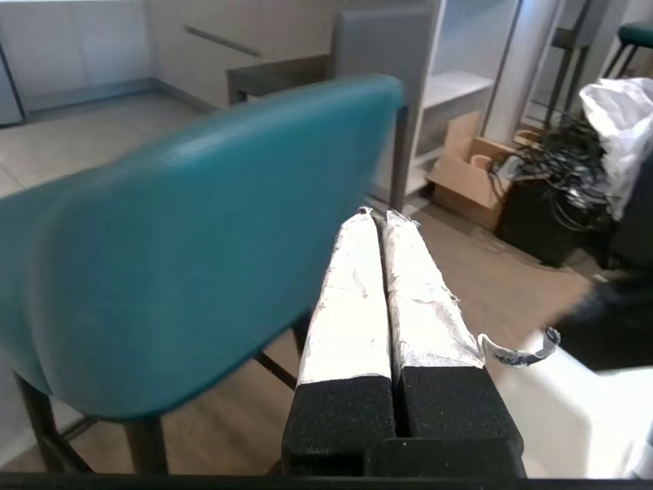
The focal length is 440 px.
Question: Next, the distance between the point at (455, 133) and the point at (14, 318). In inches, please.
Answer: 67.2

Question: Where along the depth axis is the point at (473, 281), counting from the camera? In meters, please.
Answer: 1.520

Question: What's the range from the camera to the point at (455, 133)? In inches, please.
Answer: 71.6

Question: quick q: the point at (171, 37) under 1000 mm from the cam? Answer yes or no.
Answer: No.

